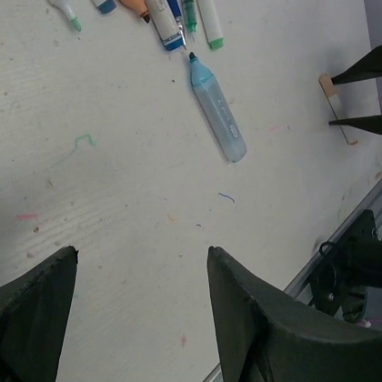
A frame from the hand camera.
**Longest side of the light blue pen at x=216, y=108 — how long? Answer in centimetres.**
10.2

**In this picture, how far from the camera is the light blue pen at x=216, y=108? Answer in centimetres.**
30.2

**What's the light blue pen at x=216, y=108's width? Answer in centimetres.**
2.1

